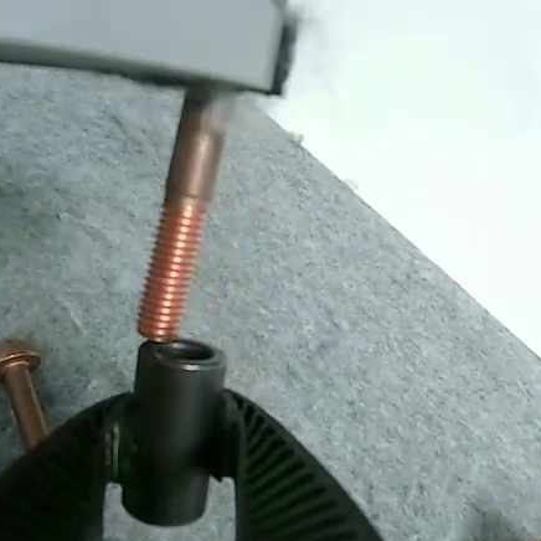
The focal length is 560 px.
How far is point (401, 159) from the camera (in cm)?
44.4
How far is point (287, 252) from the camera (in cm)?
36.5
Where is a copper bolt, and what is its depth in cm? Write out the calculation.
Position in the image: (205, 112)
Edge pixels: (157, 340), (210, 92)
Size in the image = √((210 - 157)² + (340 - 92)²) = 254 px
Real size ≈ 5.4 cm
Depth = focal length · real size / size in the image = 560 · 5.4 / 254 = 11.9 cm
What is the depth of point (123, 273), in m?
0.282
